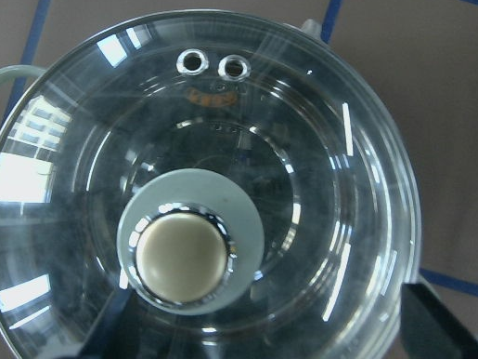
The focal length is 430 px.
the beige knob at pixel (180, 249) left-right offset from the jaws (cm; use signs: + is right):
-3.2
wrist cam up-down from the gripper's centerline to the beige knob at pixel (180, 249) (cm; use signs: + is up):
1.6
